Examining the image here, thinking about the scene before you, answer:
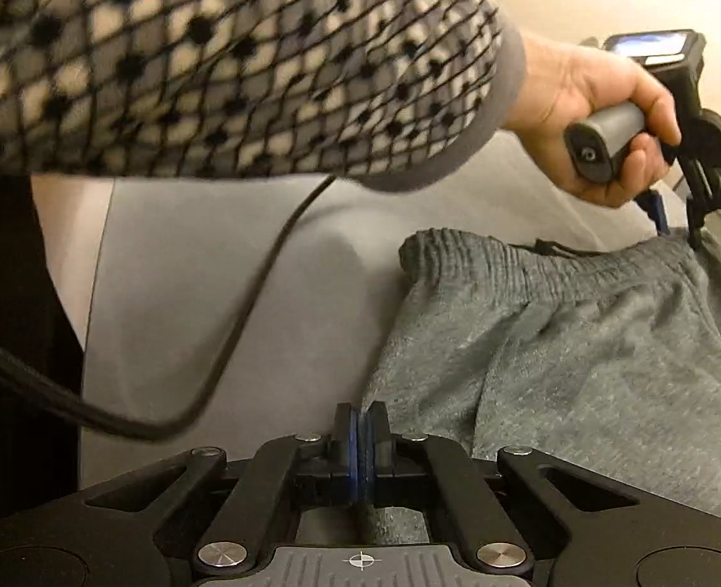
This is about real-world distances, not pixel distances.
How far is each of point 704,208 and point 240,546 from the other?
1.379ft

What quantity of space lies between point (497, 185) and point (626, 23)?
2316 millimetres

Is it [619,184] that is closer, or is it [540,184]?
[619,184]

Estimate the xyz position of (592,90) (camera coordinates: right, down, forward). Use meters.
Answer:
(0.139, -0.125, 0.244)

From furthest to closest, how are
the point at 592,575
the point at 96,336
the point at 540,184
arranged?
the point at 540,184 → the point at 96,336 → the point at 592,575

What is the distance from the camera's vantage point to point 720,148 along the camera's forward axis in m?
0.28

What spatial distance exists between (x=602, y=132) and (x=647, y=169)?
0.06 m

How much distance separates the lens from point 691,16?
147.1 cm

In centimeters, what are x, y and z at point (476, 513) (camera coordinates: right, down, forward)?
(1.8, 3.4, 6.8)

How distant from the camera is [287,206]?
0.24 metres

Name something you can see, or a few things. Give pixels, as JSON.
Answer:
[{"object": "black cable", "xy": [240, 321]}, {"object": "patterned sleeve", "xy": [168, 38]}]

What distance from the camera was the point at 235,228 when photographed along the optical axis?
0.22 metres

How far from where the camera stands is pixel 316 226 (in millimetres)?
238

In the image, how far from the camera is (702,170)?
0.30m

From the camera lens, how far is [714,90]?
1.46 meters

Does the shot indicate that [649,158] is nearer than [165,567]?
No

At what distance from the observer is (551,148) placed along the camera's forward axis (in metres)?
0.27

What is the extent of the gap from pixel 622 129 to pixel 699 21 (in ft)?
6.95
